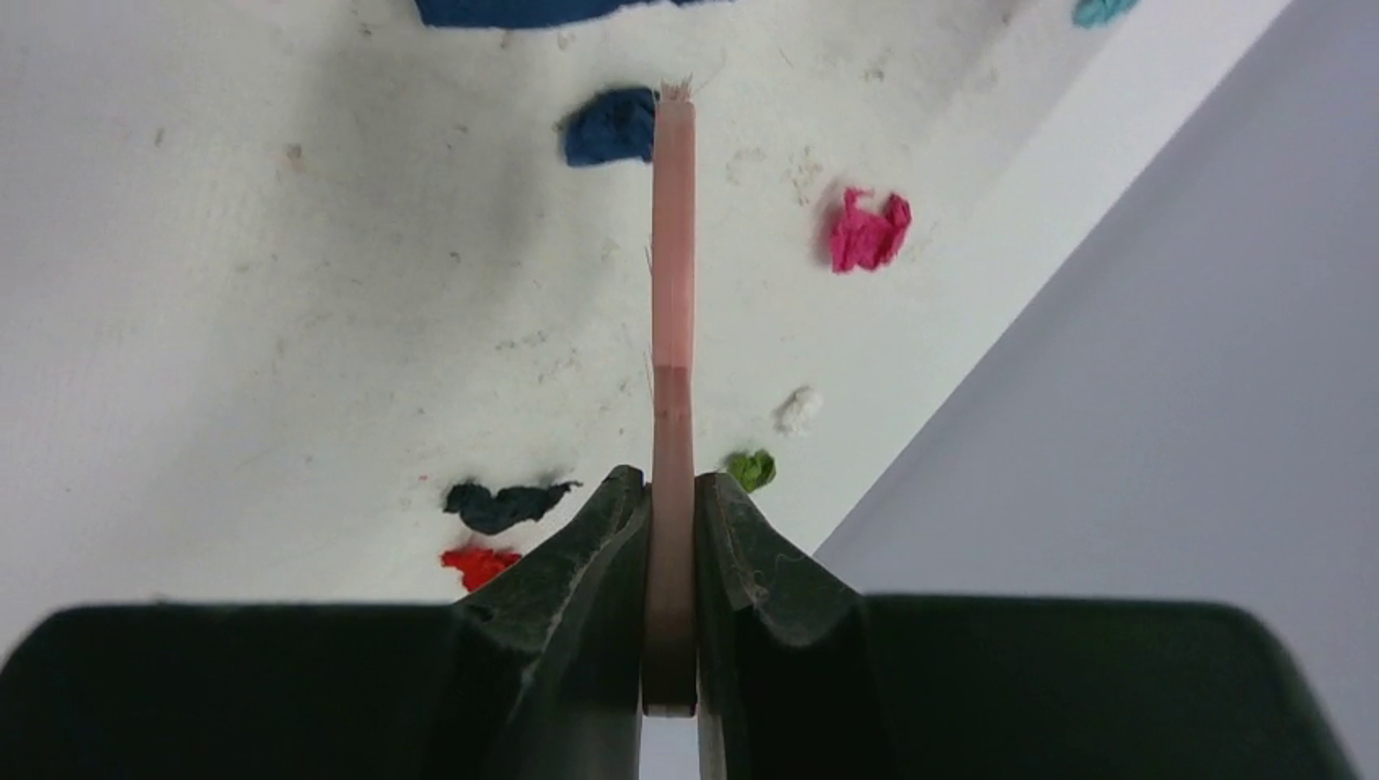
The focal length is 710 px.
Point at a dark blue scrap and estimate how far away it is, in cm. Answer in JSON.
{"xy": [610, 129], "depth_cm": 32.1}
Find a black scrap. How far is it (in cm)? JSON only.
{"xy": [490, 512], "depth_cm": 45.4}
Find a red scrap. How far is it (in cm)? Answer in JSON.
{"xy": [869, 234], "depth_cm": 45.5}
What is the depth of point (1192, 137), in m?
0.595
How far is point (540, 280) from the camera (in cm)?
36.9
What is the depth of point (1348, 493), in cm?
49.8
